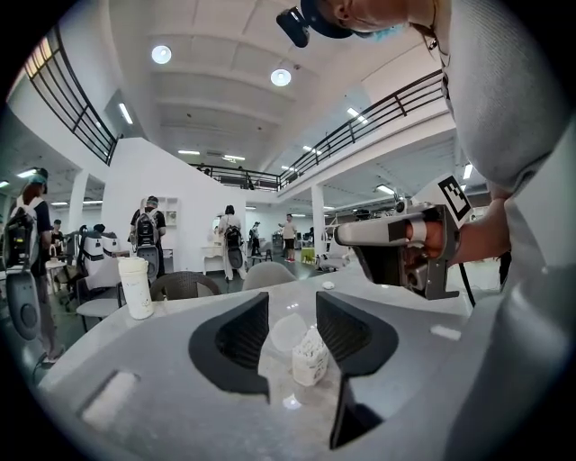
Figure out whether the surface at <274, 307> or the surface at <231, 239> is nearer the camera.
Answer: The surface at <274, 307>.
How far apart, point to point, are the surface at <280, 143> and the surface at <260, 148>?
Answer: 1.59 m.
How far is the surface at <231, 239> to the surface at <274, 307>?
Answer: 2.57 m.
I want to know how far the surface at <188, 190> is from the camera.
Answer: 2.78 m.
